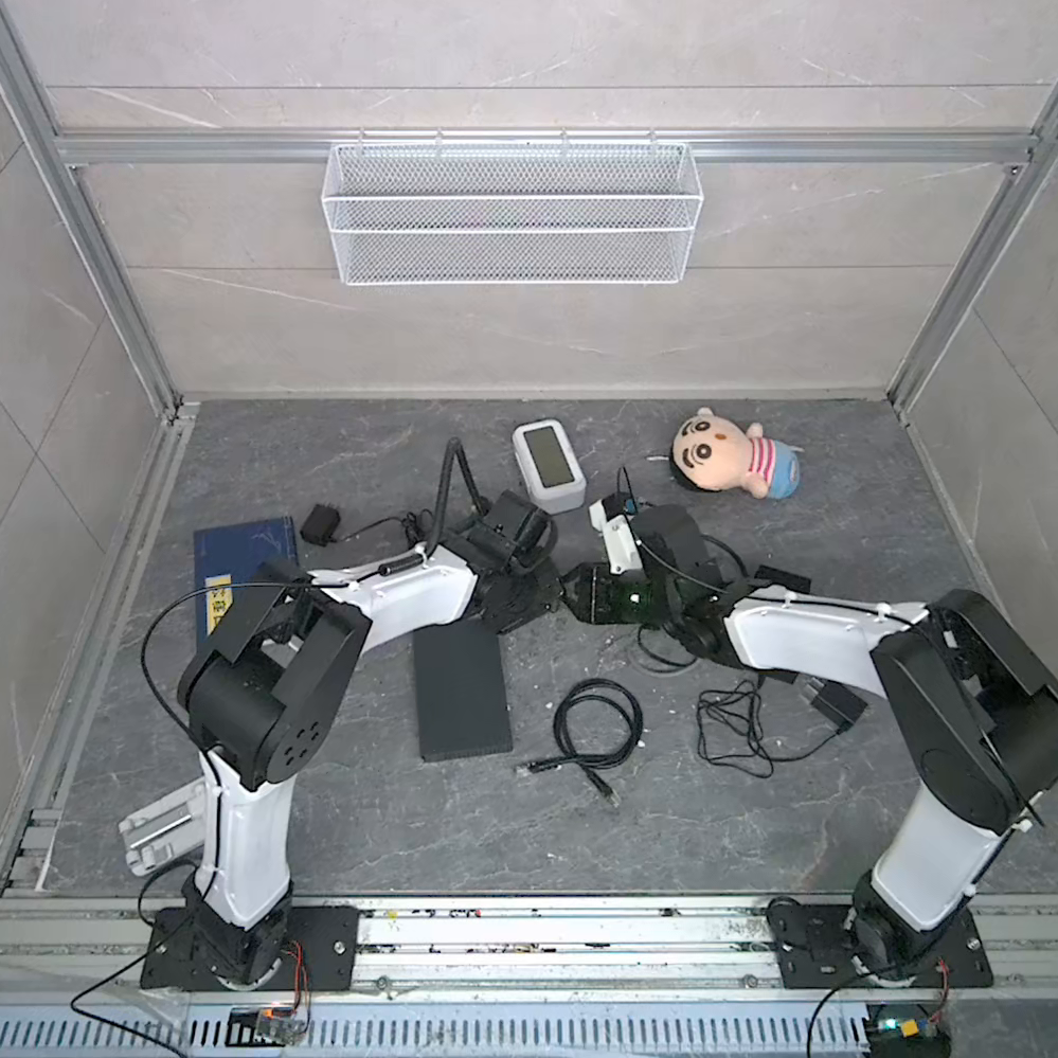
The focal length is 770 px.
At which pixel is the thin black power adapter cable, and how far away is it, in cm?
(730, 721), 89.7 cm
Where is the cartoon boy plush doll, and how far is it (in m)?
(709, 451), 1.053 m
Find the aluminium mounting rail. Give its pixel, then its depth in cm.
(463, 950), 76.0 cm
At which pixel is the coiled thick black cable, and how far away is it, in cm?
(588, 686), 92.1 cm
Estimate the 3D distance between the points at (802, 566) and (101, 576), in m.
0.970
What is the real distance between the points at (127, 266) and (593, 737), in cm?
89.3
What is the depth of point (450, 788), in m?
0.850
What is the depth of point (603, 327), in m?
1.179
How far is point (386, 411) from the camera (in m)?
1.226
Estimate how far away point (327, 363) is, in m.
1.228
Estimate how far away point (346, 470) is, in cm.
114.5
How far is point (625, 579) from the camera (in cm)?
83.6
